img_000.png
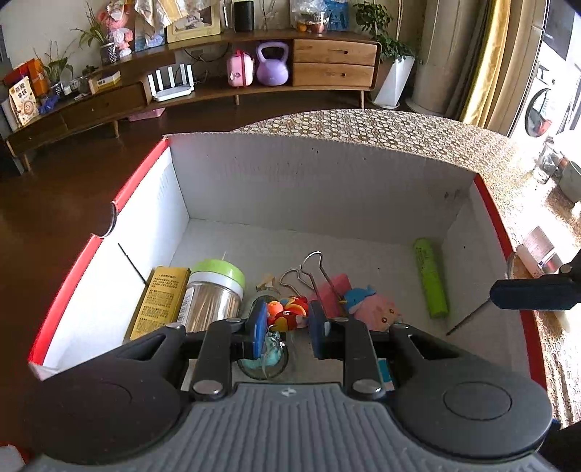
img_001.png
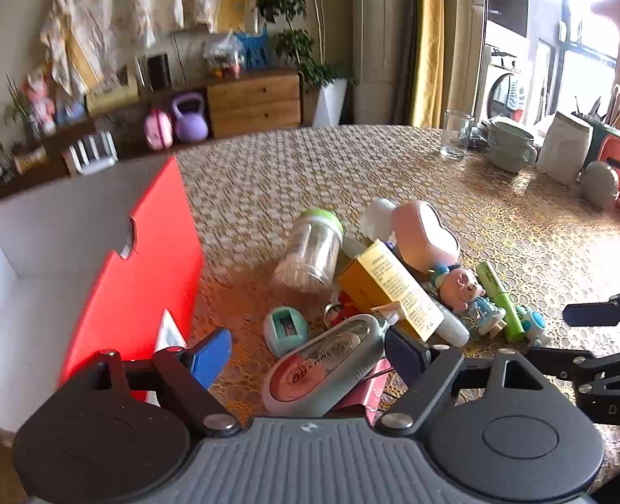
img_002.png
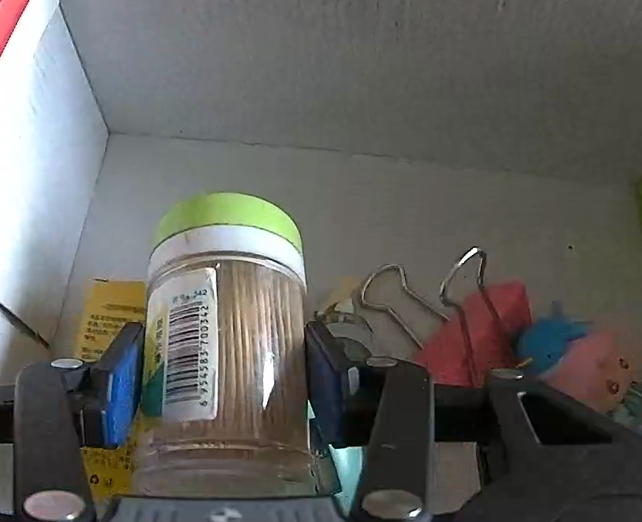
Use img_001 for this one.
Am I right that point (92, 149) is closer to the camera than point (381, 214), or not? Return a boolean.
False
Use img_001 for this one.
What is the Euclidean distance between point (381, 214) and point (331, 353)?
Roughly 16.5 centimeters in a straight line.
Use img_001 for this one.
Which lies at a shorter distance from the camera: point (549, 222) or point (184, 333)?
Looks like point (184, 333).
